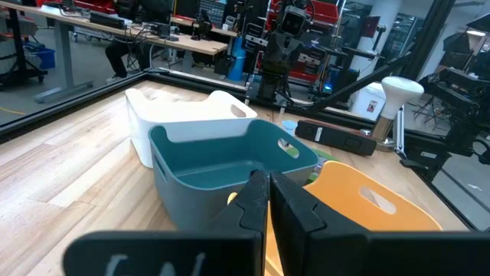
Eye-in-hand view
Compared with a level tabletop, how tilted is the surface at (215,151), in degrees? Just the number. 77
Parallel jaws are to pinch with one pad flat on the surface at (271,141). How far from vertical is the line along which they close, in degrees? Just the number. 79
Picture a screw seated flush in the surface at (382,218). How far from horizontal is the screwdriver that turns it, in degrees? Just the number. 6
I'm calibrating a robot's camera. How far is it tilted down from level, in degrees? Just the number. 26
